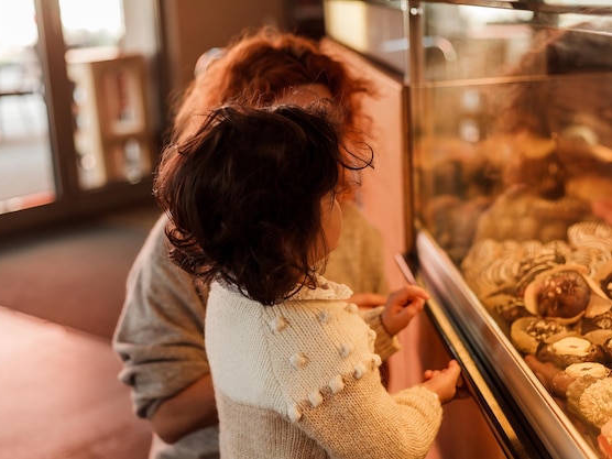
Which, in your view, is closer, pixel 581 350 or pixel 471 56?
pixel 581 350

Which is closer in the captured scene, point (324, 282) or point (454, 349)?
point (324, 282)

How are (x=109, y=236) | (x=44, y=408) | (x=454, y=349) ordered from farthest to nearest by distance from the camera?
(x=109, y=236)
(x=44, y=408)
(x=454, y=349)

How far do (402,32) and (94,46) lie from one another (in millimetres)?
3608

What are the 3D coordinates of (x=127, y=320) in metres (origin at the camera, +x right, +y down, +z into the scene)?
(-0.31, 0.16, 1.43)

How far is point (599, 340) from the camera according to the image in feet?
4.15

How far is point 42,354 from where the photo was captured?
3.45 metres

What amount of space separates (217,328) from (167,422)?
39 centimetres

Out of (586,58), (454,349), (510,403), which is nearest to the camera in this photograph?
(510,403)

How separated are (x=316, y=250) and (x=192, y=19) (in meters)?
4.59

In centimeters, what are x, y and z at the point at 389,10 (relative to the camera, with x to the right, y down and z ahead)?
(24, -64, 241)

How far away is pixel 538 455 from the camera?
1082 mm

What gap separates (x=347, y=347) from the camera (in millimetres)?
966

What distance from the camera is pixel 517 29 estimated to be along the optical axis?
62.1 inches

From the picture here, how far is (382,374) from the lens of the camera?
1.42 metres

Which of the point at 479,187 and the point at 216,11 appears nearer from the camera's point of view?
the point at 479,187

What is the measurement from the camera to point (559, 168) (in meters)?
1.87

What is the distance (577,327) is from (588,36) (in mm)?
503

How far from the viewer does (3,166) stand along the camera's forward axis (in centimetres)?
610

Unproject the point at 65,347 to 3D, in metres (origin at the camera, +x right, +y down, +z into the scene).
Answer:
(-1.03, 0.50, 3.50)

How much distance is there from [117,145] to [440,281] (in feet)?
13.0

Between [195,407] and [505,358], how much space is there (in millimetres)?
520

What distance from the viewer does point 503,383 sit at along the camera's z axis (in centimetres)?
126
